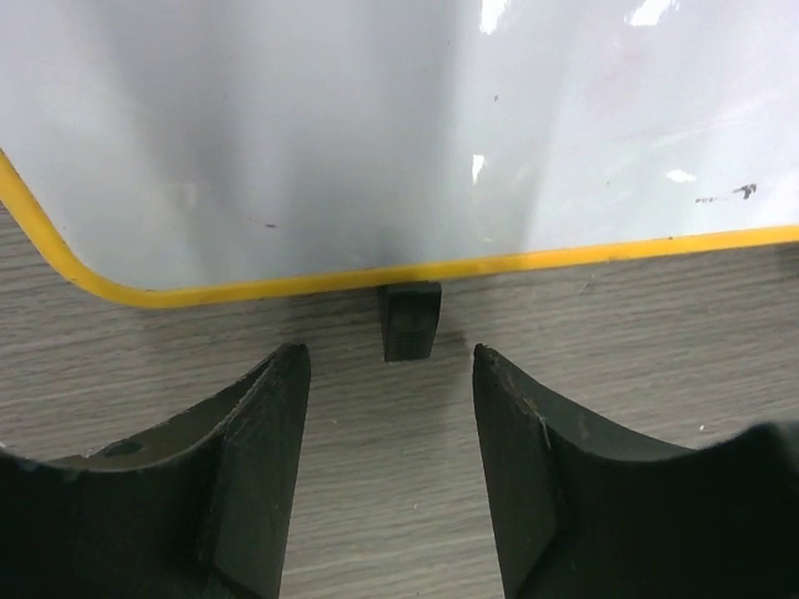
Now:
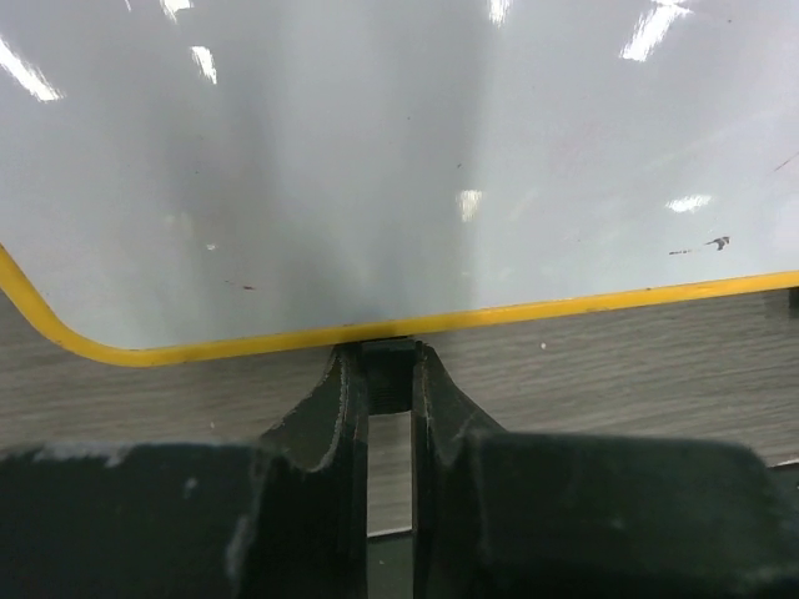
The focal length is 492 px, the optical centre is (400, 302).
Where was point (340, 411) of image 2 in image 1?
on the gripper
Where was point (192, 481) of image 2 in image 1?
on the gripper
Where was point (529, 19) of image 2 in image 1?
out of view
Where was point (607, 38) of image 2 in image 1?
out of view
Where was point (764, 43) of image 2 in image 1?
out of view
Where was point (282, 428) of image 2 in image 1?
on the gripper
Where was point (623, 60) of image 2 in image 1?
out of view
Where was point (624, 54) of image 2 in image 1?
out of view
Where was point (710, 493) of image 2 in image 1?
on the gripper
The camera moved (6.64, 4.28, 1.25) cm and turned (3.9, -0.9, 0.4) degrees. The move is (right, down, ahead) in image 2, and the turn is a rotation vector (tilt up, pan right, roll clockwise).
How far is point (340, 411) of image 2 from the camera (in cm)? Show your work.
In image 1: it moves with the camera, so can't triangulate
Depth by eye ≈ 9.6 cm
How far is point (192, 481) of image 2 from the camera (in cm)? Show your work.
In image 1: it moves with the camera, so can't triangulate
Depth by eye ≈ 3.2 cm
